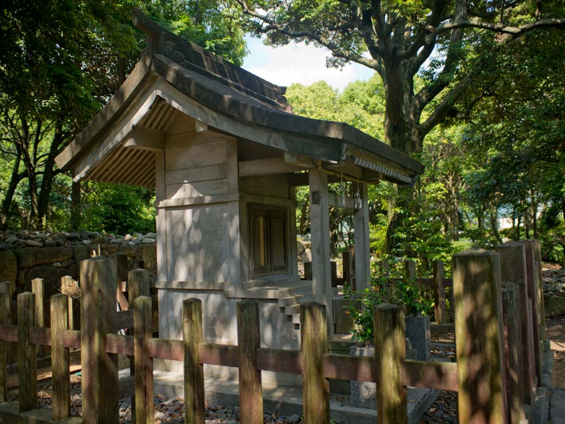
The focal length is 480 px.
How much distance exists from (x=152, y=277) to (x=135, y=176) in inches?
155

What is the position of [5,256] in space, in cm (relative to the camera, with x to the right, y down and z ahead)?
(-432, 69, 739)

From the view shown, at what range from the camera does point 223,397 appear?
5.17 meters

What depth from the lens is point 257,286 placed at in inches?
227

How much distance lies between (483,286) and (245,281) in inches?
140

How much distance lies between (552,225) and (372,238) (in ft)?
23.4

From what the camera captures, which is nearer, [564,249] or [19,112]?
[19,112]

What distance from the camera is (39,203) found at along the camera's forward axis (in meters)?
16.0

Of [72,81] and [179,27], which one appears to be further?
[179,27]

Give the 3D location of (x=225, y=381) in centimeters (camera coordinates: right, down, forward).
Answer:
(-67, 198, 558)

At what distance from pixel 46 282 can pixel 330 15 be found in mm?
11988

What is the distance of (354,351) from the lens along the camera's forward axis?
4672 millimetres

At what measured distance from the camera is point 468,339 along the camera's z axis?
2280 millimetres

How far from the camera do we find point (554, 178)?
42.4 ft

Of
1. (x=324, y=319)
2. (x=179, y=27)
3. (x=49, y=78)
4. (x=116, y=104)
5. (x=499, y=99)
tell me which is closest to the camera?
(x=324, y=319)

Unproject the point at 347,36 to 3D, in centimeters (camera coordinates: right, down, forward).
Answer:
(218, -588, 1603)

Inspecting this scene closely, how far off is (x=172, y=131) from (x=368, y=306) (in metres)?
3.20

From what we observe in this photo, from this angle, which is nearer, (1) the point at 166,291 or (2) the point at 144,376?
(2) the point at 144,376

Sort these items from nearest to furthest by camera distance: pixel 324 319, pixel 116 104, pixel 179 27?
pixel 324 319, pixel 116 104, pixel 179 27

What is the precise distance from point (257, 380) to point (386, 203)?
10999 millimetres

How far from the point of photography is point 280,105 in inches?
295

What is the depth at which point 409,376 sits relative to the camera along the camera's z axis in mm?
2346

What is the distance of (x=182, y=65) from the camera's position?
19.0 ft
